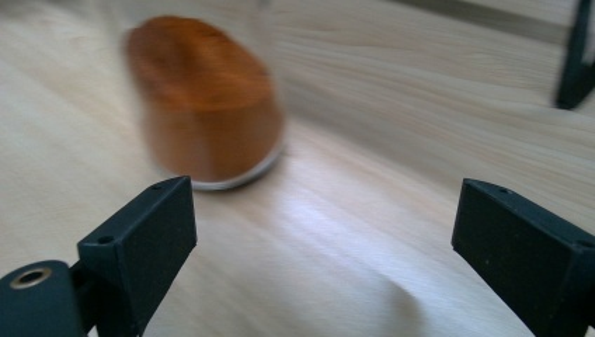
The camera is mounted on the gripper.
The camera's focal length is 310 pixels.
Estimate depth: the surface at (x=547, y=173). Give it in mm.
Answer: 180 millimetres
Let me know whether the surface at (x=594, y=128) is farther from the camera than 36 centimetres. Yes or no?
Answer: no
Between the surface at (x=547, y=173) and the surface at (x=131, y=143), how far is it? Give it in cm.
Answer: 25.6 centimetres
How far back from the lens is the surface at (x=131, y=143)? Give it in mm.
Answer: 194 millimetres
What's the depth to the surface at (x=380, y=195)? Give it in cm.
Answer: 17.2 centimetres
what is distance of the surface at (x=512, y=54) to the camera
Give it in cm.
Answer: 25.9 centimetres
